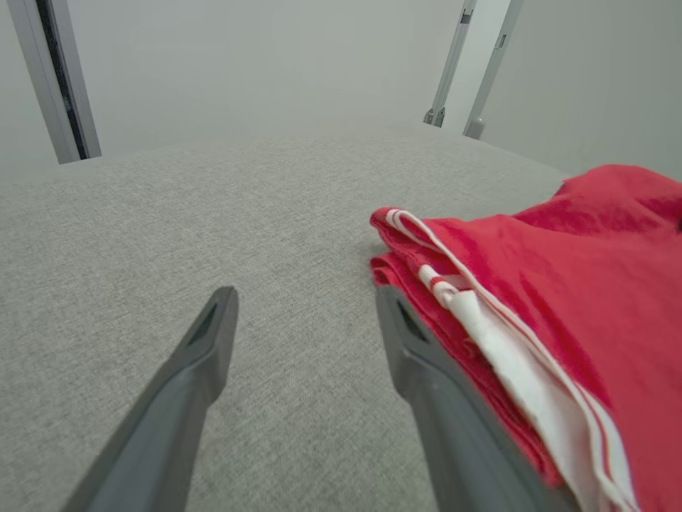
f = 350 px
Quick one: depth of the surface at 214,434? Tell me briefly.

Depth: 115mm.

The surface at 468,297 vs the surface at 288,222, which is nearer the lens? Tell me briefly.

Should be the surface at 468,297.

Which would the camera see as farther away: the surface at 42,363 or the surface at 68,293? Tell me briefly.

The surface at 68,293, I'd say.

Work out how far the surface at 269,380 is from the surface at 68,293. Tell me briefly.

Roughly 99mm in a straight line.

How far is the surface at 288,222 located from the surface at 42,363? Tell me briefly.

roughly 145mm

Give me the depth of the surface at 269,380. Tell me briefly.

135mm or so.

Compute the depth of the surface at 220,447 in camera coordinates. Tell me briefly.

The surface at 220,447 sits about 113mm away.

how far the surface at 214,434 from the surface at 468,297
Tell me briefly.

Just about 114mm.

